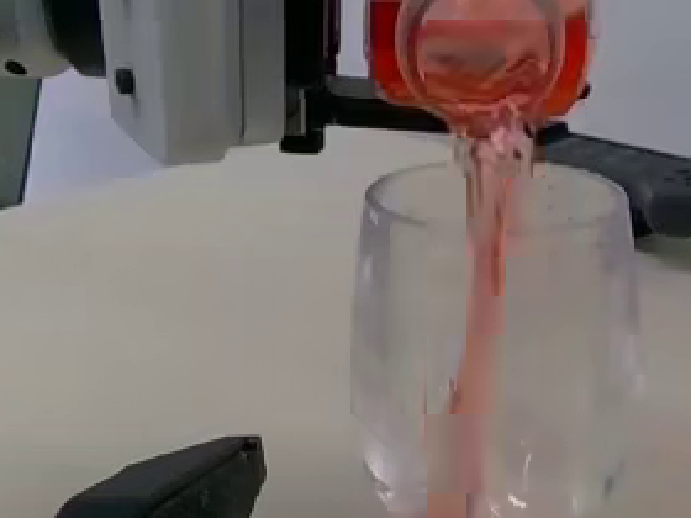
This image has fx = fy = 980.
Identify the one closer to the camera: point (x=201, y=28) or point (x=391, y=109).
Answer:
I'd say point (x=201, y=28).
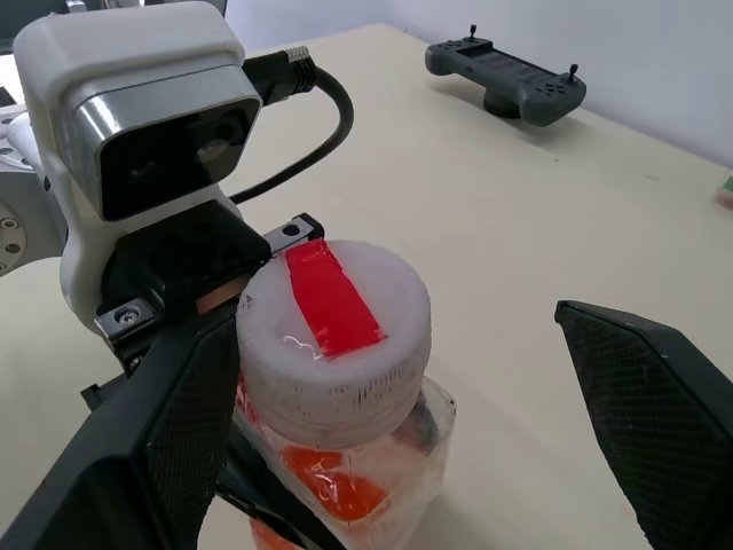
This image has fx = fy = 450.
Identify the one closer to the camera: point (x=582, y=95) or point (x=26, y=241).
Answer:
I'd say point (x=26, y=241).
